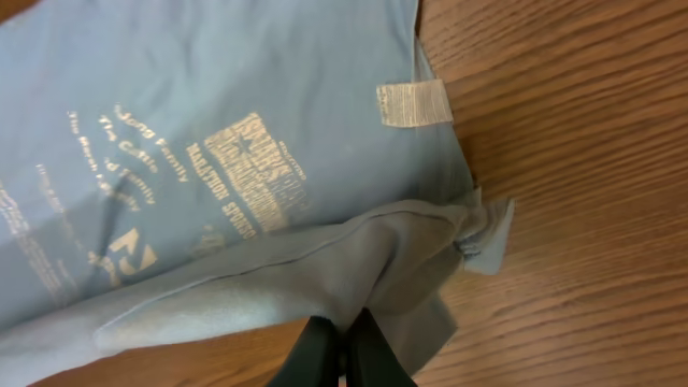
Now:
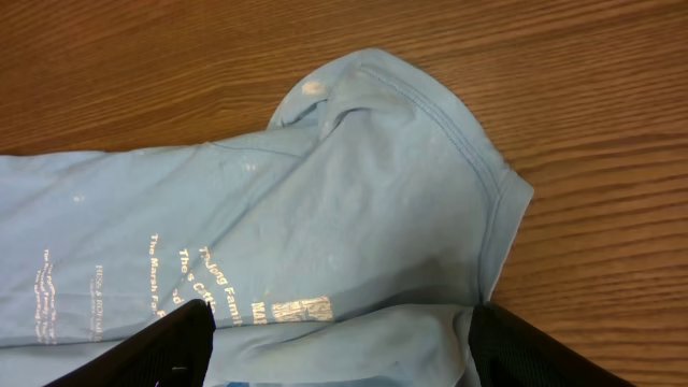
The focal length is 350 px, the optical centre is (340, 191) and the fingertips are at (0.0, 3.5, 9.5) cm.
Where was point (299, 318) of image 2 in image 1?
[236, 146]
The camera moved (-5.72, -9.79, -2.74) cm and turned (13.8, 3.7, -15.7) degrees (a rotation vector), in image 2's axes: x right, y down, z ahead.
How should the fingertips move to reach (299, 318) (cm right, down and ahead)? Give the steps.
Match in image 1: (236, 146)
Lens distortion: small
Without the rotation = (236, 146) rotated by (-13.8, -3.7, 15.7) degrees = (217, 200)
Disparity in y = 200 - 318 = -118 px
Pixels from centre = 200 - 191 = 9 px
Depth = (focal length * move down - pixels from centre * move ahead) / disparity = (350 * (-9.79) - 9 * (-2.74)) / (-118) = (-3426.5 - (-24.66)) / (-118) = -3401.84 / (-118) = 28.8 cm
Right of the camera = (x - centre x) * depth / focal length = (299 - 340) * 28.8 / 350 = -3.4 cm
Down from the camera = (y - centre y) * depth / focal length = (318 - 191) * 28.8 / 350 = 10.5 cm
Offset = (right, down, depth) - fingertips = (-3.4, 10.5, 28.8) - (0.0, 3.5, 9.5) = (-3.4, 7.0, 19.3) cm
Between the fingers? no
